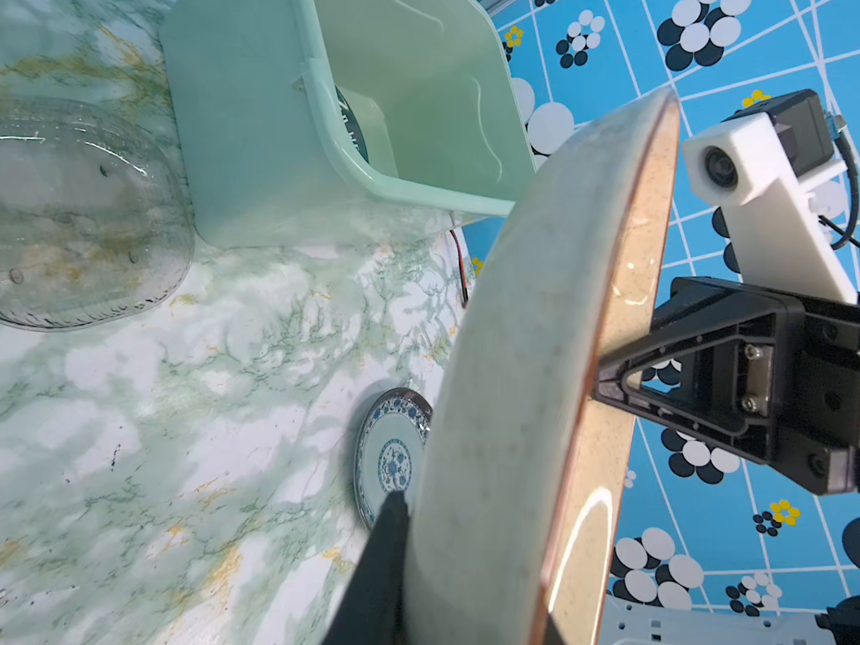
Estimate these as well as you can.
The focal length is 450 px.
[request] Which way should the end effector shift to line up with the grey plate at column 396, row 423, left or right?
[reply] left
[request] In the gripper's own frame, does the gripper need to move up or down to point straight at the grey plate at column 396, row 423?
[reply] down
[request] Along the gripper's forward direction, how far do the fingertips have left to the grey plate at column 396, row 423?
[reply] 0.325 m
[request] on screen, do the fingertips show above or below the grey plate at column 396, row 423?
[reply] below
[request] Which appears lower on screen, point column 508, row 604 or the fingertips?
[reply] point column 508, row 604
